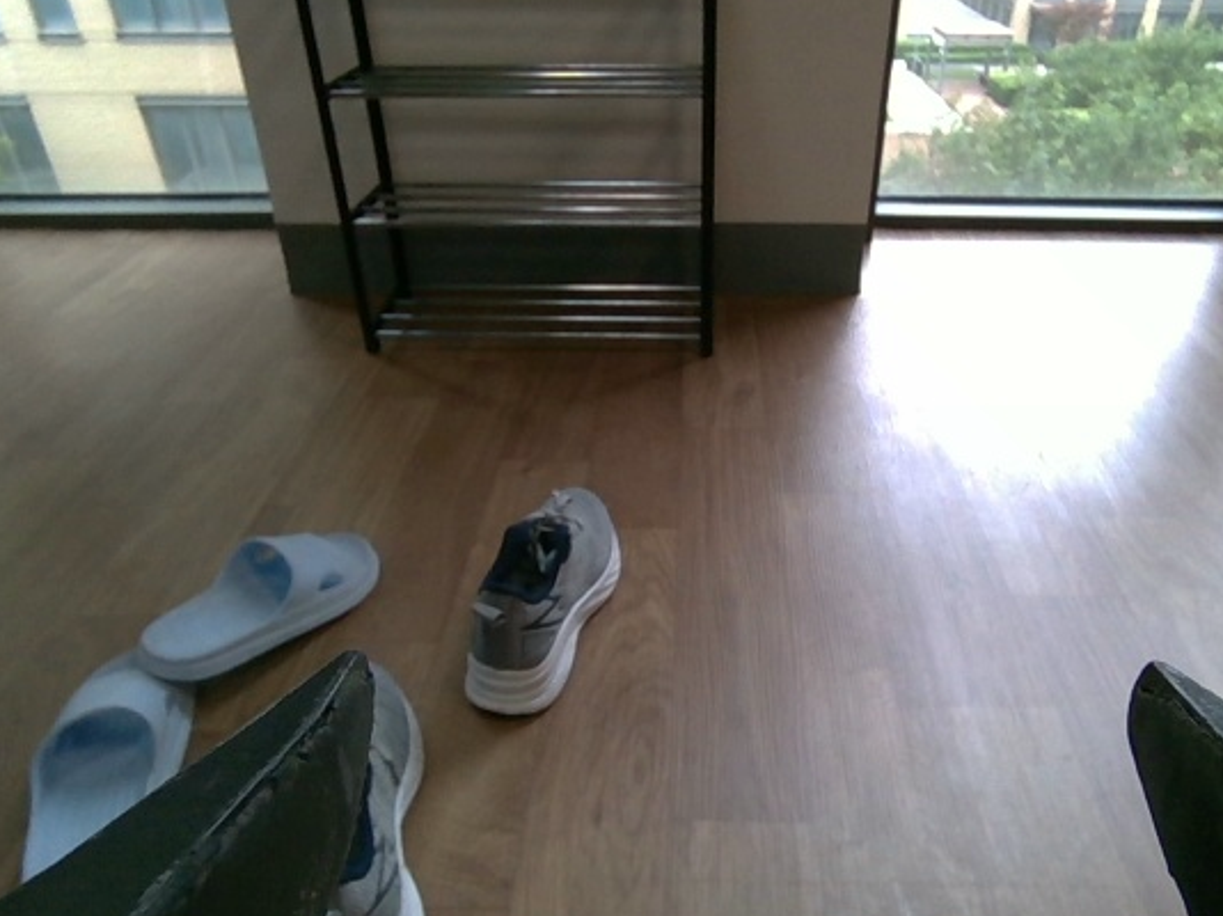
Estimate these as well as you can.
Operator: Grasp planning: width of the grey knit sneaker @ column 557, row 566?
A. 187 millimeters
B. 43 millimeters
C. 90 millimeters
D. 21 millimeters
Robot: C. 90 millimeters
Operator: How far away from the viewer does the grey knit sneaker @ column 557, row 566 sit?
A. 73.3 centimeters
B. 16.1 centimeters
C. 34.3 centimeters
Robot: A. 73.3 centimeters
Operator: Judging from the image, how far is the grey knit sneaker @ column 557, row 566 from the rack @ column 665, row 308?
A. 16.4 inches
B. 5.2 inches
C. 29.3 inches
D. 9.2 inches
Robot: C. 29.3 inches
